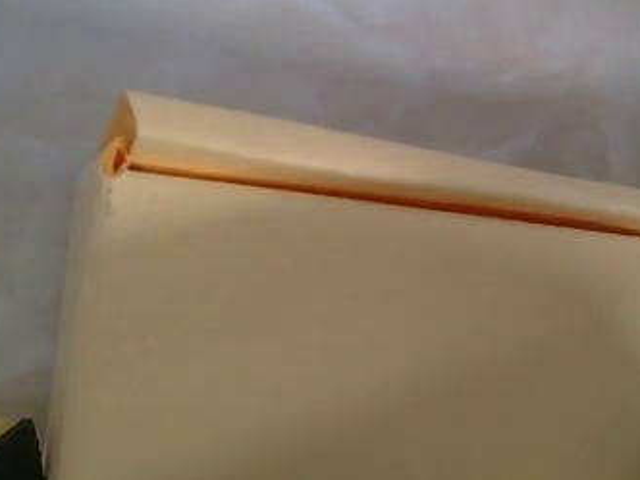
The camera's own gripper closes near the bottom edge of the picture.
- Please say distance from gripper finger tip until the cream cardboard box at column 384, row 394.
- Approximately 1.6 cm.
